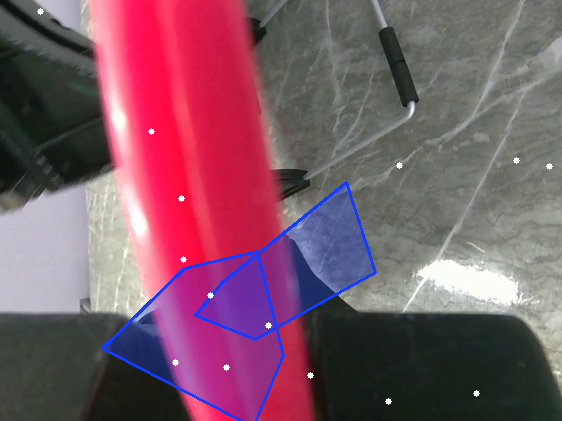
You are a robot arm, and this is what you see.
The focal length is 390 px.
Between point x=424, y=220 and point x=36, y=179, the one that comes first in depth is point x=36, y=179.
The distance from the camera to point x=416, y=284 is 10 in.
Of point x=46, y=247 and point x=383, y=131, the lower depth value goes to point x=383, y=131.
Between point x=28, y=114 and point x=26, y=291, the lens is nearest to point x=28, y=114.
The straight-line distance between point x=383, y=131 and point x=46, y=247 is 29 in.
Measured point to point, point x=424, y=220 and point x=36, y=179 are 9 in apart.
